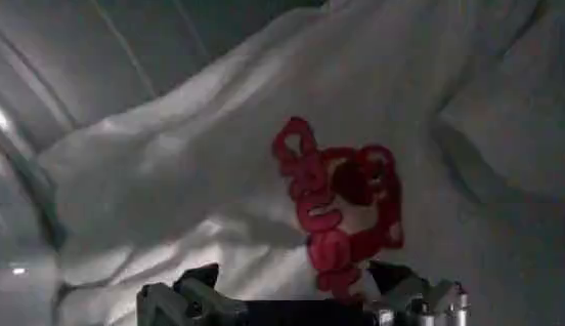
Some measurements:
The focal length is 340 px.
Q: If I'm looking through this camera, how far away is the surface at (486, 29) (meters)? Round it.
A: 0.24m
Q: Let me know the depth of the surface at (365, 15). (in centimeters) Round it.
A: 24cm
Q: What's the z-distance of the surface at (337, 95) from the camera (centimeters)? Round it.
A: 24cm
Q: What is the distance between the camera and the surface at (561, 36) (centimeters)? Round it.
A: 24cm
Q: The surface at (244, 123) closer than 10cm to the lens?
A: nope
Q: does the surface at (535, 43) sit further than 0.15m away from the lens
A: yep
